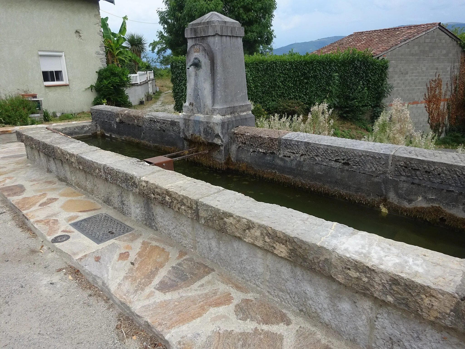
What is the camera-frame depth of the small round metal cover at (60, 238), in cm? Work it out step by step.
Opposite edges: (51, 241), (69, 235)
Actual size across the view ≈ 16.3 cm
Size in the image = √((69 - 51)² + (241 - 235)²) = 19 px
Focal length ≈ 340 px
Depth = focal length × actual size / size in the image = 340 × 16.3 / 19 = 291.7 cm
